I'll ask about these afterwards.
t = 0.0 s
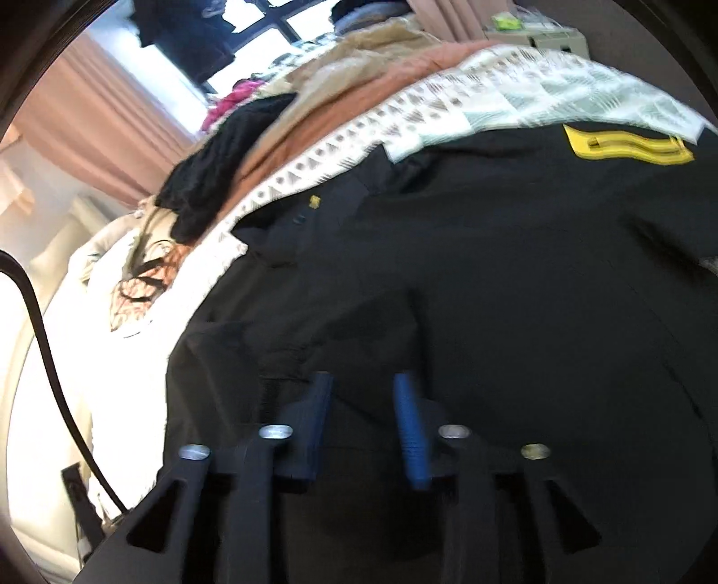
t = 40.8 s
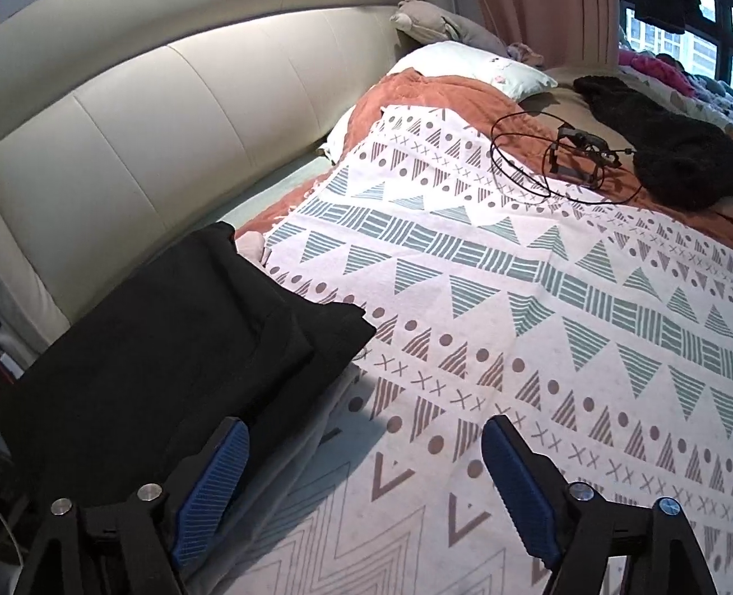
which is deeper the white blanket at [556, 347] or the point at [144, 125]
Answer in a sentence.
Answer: Of the white blanket at [556, 347] and the point at [144, 125], the camera is farther from the point at [144, 125].
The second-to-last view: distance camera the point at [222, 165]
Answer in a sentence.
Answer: From where the picture was taken, the point at [222, 165] is about 22.0 inches away.
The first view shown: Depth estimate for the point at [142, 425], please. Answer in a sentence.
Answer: The camera's distance to the point at [142, 425] comes out to 14.1 inches.
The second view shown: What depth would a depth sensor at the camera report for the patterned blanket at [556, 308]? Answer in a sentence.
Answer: Measured from the camera, the patterned blanket at [556, 308] is 15.3 inches away.
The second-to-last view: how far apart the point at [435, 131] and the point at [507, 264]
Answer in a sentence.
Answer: Measured in 3D, the distance from the point at [435, 131] to the point at [507, 264] is 10.6 inches.
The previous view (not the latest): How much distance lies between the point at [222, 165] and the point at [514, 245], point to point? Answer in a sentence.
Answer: A string stretched from the point at [222, 165] to the point at [514, 245] would measure 26.7 inches.
